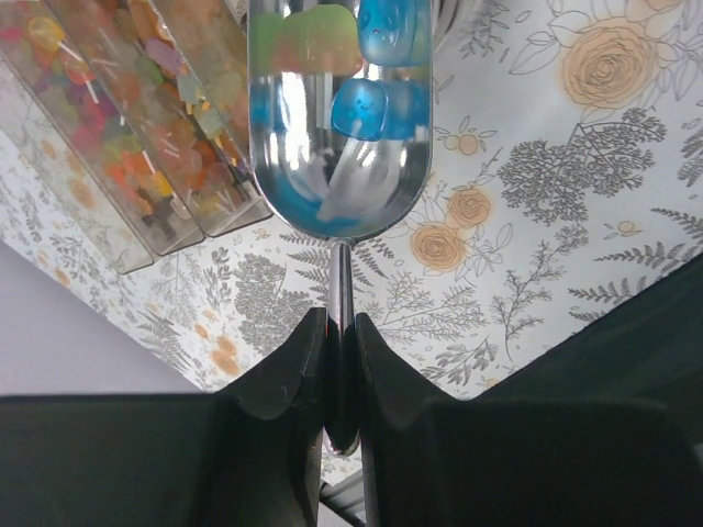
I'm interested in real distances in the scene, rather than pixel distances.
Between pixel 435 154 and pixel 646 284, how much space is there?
0.497 ft

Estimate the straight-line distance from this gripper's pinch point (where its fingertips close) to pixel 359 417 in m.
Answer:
0.04

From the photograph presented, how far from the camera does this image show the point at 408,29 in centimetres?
11.8

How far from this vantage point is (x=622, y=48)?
202 mm

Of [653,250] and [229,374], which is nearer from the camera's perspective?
[653,250]

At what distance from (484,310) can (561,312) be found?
5.3 cm

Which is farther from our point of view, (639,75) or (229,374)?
(229,374)

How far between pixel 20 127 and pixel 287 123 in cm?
49.4

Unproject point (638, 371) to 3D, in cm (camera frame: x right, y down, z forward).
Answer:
(20.6, 7.3, 29.7)

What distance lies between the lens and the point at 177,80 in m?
0.32

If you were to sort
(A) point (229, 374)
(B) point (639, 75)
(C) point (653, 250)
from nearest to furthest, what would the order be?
(B) point (639, 75) < (C) point (653, 250) < (A) point (229, 374)

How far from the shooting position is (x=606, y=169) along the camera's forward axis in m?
0.23

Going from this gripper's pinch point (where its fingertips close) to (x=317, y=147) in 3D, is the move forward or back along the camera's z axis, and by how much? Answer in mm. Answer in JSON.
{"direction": "back", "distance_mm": 25}

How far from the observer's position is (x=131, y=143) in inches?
14.73

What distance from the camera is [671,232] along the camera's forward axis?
23.7cm

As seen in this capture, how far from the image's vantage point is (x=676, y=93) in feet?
0.66

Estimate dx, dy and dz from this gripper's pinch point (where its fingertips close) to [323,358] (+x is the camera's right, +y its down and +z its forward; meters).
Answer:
(-0.004, 0.007, -0.033)

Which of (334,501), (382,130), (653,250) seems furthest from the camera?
(334,501)

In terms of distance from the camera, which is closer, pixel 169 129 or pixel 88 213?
pixel 169 129

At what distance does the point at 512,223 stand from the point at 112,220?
1.407ft

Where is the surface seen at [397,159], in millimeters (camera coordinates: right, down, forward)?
(16, -32, 127)

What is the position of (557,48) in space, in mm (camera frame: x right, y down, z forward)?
(107, -109, 213)

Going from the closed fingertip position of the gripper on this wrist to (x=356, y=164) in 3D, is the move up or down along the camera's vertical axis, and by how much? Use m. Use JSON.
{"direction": "up", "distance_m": 0.048}

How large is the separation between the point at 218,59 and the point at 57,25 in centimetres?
15.8

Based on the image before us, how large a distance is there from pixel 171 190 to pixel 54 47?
144 mm

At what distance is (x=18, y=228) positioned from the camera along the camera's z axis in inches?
24.31

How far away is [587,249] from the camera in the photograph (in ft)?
0.87
